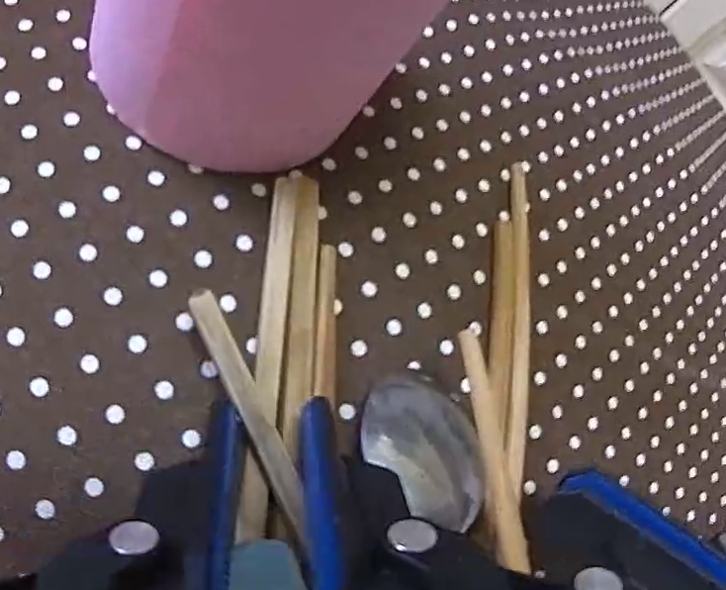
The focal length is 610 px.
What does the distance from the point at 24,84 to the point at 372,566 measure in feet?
0.446

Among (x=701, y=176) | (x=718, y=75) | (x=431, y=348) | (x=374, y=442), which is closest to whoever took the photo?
(x=374, y=442)

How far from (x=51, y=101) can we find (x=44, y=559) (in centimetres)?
10.9

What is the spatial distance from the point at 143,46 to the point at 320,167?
62mm

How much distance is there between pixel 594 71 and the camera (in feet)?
0.830

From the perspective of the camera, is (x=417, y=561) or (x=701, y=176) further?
(x=701, y=176)

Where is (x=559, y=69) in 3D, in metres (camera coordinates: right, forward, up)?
(0.086, 0.238, 0.093)

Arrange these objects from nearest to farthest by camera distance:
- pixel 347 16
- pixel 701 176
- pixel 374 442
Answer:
pixel 347 16
pixel 374 442
pixel 701 176

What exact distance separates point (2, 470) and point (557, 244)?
0.175 meters

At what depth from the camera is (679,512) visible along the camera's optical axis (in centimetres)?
18.9

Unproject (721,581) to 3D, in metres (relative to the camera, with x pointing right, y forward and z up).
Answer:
(0.080, 0.105, -0.061)

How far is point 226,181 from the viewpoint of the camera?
14.9cm

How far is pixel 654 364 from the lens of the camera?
0.205 meters

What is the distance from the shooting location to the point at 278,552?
0.104 meters

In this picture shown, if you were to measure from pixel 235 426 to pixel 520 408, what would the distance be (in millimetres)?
83

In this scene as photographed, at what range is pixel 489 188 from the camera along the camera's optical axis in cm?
19.2

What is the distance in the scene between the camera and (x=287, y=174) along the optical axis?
0.519 feet

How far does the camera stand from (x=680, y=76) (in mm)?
306

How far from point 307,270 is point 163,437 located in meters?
0.052

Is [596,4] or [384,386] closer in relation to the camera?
[384,386]

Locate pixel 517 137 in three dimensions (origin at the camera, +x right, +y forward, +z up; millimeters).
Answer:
(56, 207, 55)

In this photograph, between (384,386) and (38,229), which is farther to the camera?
(384,386)

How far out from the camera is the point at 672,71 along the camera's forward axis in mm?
303
